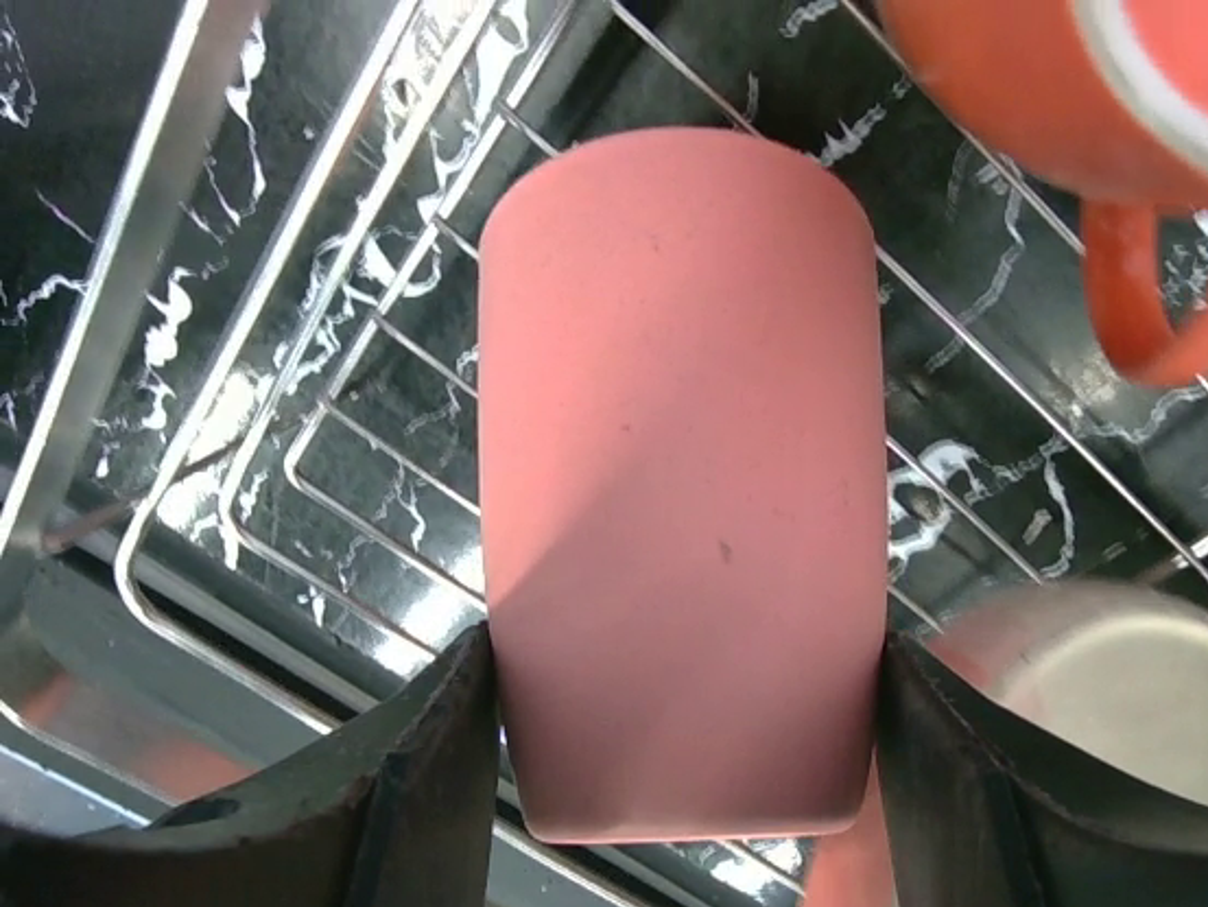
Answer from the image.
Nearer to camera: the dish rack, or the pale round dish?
pale round dish
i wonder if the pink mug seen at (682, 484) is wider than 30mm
yes
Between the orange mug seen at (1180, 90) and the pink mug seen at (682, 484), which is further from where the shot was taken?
pink mug
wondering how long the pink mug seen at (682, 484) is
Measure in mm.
103
